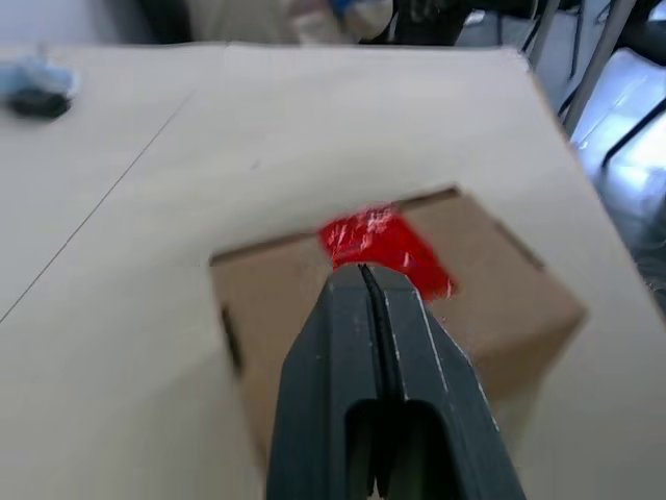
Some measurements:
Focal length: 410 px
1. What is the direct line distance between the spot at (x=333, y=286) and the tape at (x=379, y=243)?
It's about 4.7 in.
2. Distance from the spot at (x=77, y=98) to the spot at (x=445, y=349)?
I'd say 23.2 in.
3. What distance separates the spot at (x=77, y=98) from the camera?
Depth: 19.8 in.
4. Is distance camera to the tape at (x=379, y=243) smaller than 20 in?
yes
